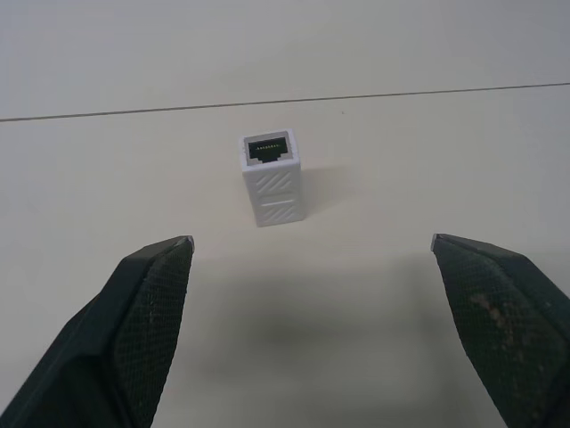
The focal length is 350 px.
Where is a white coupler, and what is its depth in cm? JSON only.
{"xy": [270, 177], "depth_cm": 12.4}
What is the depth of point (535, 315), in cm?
6.0
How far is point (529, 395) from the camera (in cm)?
6.2
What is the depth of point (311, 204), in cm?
14.9
